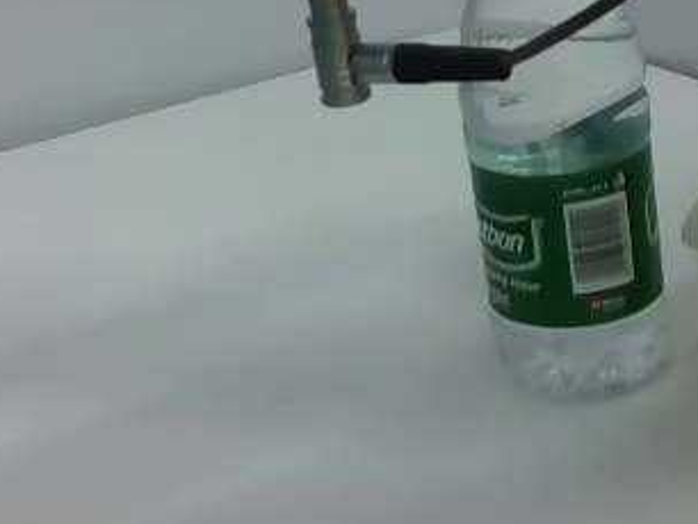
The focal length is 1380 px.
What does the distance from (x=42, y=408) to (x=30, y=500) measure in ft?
0.201

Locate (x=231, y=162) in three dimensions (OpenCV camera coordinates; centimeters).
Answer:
(-6.3, -5.3, 73.9)

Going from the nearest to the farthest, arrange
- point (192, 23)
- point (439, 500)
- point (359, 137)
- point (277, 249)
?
point (439, 500) → point (277, 249) → point (359, 137) → point (192, 23)

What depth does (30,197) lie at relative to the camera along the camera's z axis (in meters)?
0.738

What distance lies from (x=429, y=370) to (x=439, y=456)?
0.058m

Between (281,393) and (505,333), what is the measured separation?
87 mm

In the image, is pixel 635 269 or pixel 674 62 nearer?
pixel 635 269

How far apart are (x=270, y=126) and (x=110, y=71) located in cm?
11.8

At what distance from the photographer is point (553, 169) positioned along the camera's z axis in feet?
1.377

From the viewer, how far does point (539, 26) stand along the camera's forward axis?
409 millimetres

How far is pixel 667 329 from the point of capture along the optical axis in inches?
18.36

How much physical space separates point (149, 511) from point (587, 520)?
0.448ft

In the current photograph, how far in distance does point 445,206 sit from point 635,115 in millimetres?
214

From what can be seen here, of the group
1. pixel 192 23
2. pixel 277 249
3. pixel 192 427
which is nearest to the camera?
pixel 192 427

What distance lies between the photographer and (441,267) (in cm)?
57.2

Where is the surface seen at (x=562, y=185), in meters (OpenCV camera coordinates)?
(0.065, -0.023, 0.421)

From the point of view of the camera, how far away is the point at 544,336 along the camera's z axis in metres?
0.445

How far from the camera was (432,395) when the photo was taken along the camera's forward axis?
476mm

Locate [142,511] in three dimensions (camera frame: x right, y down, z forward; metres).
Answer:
(-0.064, 0.077, 0.440)

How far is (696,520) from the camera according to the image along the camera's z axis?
388 mm

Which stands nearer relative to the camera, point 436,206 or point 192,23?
point 436,206

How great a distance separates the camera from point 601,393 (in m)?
0.451

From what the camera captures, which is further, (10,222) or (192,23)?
(192,23)
